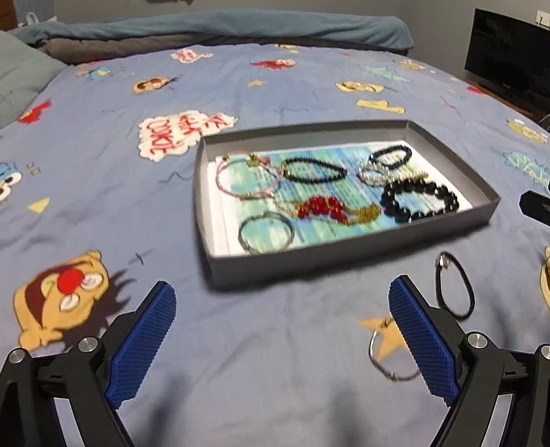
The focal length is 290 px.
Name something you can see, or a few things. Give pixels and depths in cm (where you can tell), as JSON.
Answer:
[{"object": "thin wire ring", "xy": [387, 352]}, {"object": "tray", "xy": [448, 232], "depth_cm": 23.9}, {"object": "bedspread", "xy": [95, 156], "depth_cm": 33.4}]

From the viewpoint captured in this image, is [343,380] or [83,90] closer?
[343,380]

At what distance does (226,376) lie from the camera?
0.511 feet

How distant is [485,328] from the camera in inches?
6.93

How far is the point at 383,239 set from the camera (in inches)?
8.43

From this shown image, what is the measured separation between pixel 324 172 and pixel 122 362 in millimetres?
294

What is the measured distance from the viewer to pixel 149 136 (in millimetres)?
379

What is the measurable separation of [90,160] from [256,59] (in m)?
0.63

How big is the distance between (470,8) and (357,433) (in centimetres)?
221.5

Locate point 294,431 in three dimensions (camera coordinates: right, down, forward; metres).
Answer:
(0.010, 0.119, 0.134)

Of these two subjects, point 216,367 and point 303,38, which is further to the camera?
point 303,38

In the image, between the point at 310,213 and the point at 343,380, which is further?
the point at 310,213

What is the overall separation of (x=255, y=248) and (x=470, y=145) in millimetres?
416

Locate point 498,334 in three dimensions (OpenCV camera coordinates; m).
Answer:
(0.178, 0.094, 0.170)

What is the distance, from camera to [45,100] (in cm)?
49.4

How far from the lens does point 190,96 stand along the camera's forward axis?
514 mm

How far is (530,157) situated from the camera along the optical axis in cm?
39.0

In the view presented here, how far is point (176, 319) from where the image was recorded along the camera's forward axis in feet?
0.60
